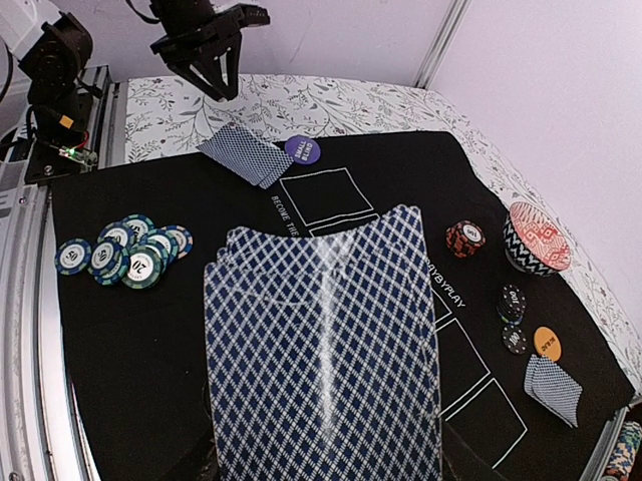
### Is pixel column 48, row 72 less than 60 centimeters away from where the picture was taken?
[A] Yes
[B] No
A

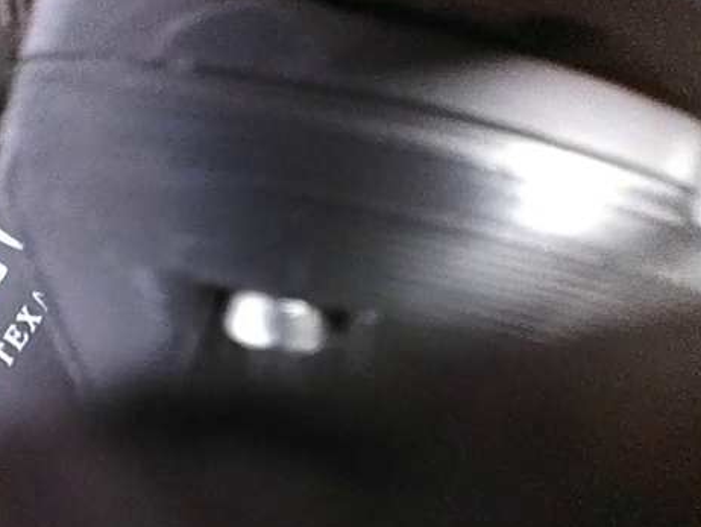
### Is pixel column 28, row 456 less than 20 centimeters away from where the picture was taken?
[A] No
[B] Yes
B

